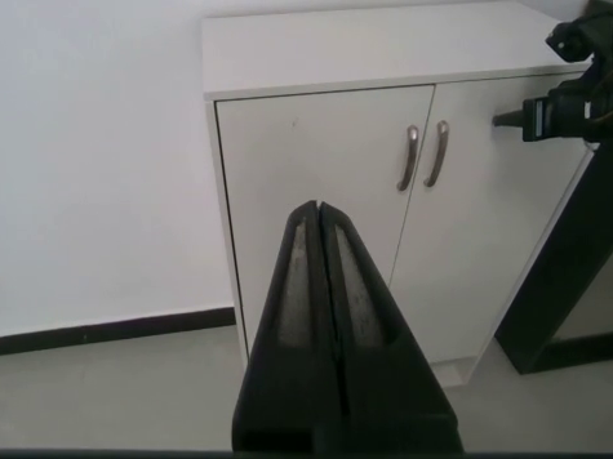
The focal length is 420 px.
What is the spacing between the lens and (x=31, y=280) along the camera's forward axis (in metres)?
0.916

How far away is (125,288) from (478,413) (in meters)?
0.891

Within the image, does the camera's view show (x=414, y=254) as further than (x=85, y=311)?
No

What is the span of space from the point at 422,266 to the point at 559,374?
66.9 centimetres

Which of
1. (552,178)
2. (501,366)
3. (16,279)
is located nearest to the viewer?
(552,178)

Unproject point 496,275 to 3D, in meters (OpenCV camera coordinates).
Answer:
(0.336, 0.082, 0.768)

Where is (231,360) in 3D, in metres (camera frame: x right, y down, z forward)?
(-0.194, 0.338, 1.075)

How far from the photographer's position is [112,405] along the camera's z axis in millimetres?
979

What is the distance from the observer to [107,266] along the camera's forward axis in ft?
3.072

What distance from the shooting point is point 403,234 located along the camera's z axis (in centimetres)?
64.2

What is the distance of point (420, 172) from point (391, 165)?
0.045m

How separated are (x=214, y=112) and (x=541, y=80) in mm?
387

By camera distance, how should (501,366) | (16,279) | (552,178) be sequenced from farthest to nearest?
(501,366)
(16,279)
(552,178)

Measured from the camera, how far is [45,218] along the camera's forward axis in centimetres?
82.3

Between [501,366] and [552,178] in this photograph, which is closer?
[552,178]

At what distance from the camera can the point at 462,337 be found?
0.891 metres

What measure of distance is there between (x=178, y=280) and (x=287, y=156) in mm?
623

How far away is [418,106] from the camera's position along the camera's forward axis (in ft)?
1.644

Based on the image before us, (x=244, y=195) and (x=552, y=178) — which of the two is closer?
(x=244, y=195)

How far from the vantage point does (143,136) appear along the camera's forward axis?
75.4 centimetres

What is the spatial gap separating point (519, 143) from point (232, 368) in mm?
821

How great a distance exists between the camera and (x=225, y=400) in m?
1.000

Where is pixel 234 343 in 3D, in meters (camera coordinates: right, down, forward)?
(-0.194, 0.305, 1.113)
